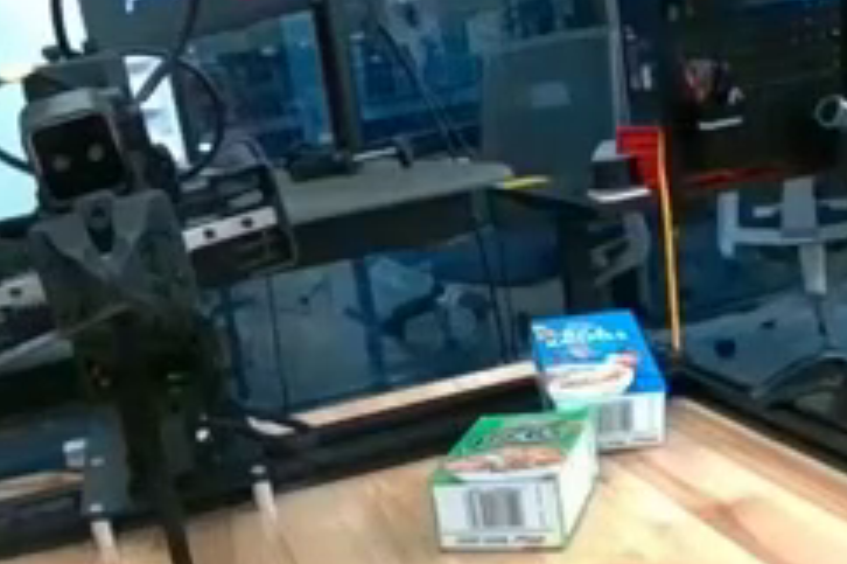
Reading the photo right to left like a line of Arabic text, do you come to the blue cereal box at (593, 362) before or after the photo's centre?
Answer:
before
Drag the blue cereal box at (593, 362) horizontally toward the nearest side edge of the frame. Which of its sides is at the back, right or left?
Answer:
left
